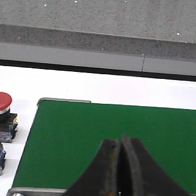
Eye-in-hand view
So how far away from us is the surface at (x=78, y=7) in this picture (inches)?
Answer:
Maybe 25.6 in.
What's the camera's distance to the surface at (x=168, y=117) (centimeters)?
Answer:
41.9 cm or so.
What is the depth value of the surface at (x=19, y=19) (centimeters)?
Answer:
Close to 57.9 cm.
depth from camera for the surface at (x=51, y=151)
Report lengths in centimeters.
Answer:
Around 36.0 cm.
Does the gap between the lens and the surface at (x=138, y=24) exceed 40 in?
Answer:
no
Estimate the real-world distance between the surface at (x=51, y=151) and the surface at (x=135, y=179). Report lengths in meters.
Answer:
It's about 0.287 m.
